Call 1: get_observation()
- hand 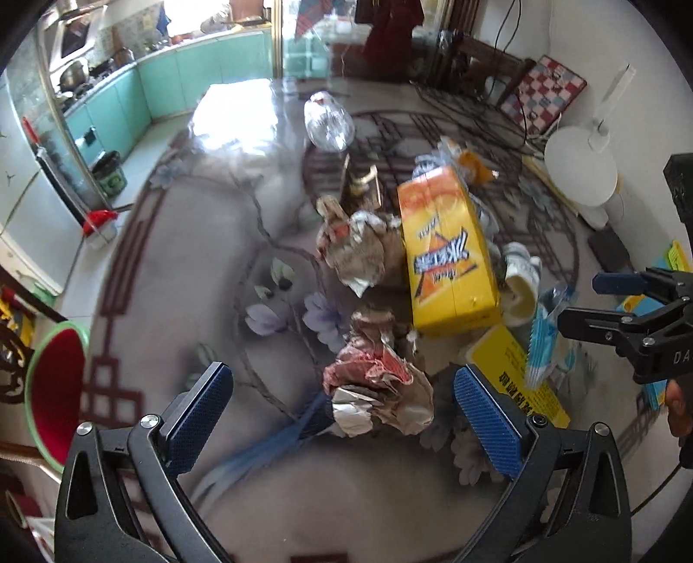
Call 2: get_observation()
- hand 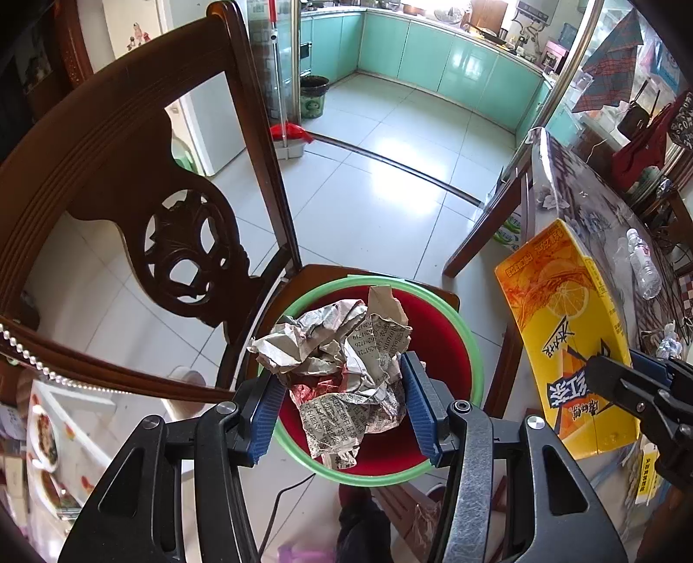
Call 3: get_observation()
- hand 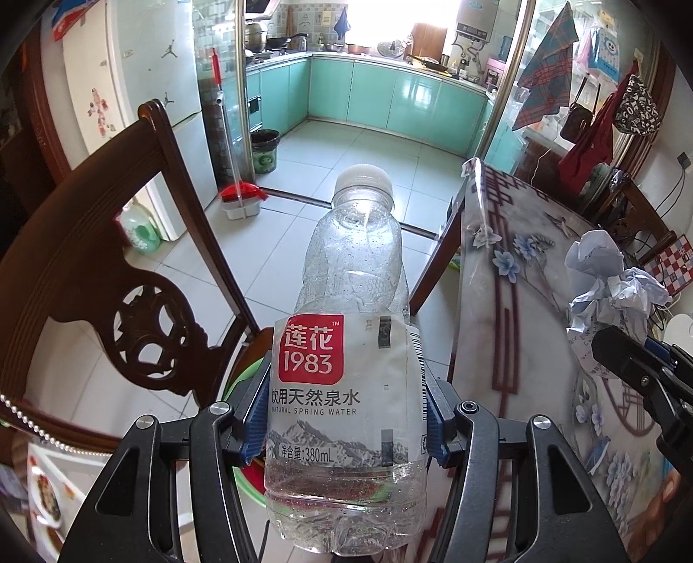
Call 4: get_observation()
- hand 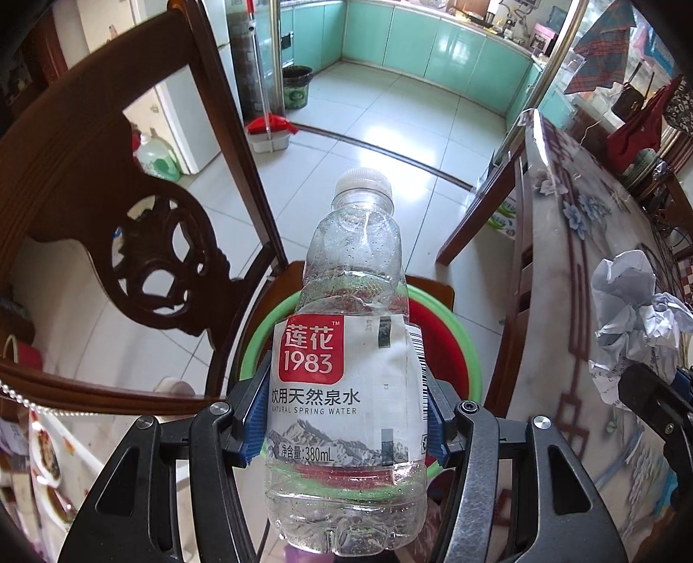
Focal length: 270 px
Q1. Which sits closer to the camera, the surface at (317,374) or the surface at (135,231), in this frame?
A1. The surface at (317,374)

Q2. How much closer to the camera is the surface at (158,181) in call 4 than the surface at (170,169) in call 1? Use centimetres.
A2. 8.0 centimetres

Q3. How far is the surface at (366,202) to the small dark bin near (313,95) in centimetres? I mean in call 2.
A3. ~88.6 centimetres

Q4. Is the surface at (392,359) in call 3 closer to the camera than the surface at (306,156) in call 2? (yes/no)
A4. Yes

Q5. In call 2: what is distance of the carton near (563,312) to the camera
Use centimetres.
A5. ~10.3 centimetres

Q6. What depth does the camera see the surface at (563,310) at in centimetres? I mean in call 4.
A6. ~20.8 centimetres

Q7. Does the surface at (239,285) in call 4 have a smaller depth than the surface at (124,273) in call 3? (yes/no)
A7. No

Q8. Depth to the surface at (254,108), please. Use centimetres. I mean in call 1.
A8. ~39.5 centimetres

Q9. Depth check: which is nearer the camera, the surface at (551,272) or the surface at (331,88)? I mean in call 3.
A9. The surface at (551,272)

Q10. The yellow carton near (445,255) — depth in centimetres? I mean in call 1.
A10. ~16.8 centimetres

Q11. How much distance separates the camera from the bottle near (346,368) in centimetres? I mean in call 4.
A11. ~7.9 centimetres

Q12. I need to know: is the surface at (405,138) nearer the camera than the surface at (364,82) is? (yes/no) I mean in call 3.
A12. No

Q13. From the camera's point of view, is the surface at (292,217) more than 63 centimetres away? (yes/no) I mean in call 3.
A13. Yes

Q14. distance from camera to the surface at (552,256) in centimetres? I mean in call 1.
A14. ~27.2 centimetres

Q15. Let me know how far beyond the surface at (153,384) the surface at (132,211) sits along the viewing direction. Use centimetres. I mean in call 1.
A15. ~8.9 centimetres

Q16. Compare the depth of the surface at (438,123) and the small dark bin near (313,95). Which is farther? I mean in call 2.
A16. The surface at (438,123)

